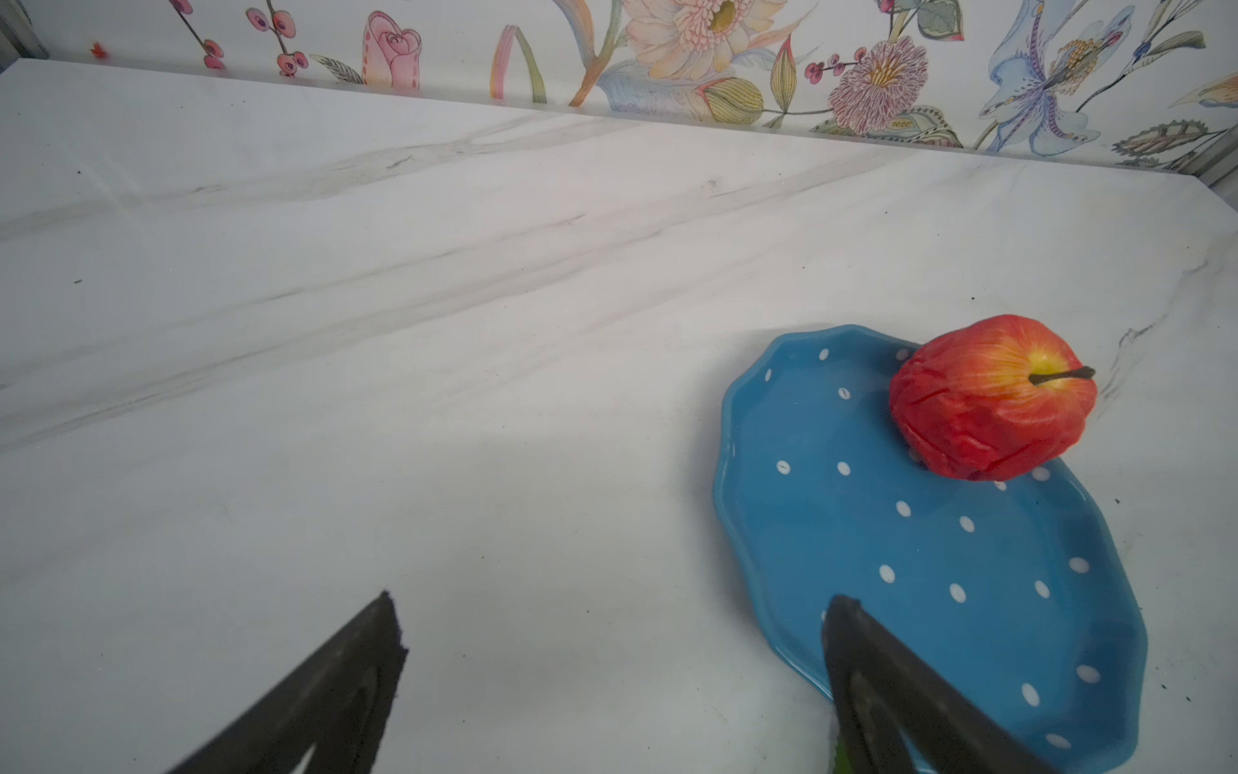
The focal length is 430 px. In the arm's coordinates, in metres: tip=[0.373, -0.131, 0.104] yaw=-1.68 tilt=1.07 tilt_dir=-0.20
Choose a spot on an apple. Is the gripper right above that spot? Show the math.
Apple: at (995, 391)
Where the gripper would land: (578, 653)
Gap right in the picture ≈ 0.162 m
Gap up in the picture ≈ 0.083 m
Picture right, in the arm's axes = (cos(yaw), sin(yaw)) = (cos(-1.68), sin(-1.68)) = (-0.109, -0.994)
Picture up, in the arm's axes = (-sin(yaw), cos(yaw)) = (0.994, -0.109)
Move = gap right × picture right + gap up × picture up = 0.162 × (-0.109, -0.994) + 0.083 × (0.994, -0.109) = (0.065, -0.170) m
Goal = tip + move = (0.373, -0.131) + (0.065, -0.170) = (0.438, -0.301) m
Distance to move = √(0.065² + (-0.170)²) = 0.182 m
Lined up (within 0.02 m)? 0.182 ≥ 0.02, so no
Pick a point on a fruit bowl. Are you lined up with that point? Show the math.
Fruit bowl: at (982, 568)
Where the gripper would land: (578, 653)
Gap right in the picture ≈ 0.188 m
Gap up in the picture ≈ 0.032 m
Picture right, in the arm's axes = (cos(yaw), sin(yaw)) = (cos(-1.68), sin(-1.68)) = (-0.109, -0.994)
Picture up, in the arm's axes = (-sin(yaw), cos(yaw)) = (0.994, -0.109)
Move = gap right × picture right + gap up × picture up = 0.188 × (-0.109, -0.994) + 0.032 × (0.994, -0.109) = (0.011, -0.190) m
Goal = tip + move = (0.373, -0.131) + (0.011, -0.190) = (0.384, -0.321) m
Distance to move = √(0.011² + (-0.190)²) = 0.190 m
Lined up (within 0.02 m)? 0.190 ≥ 0.02, so no
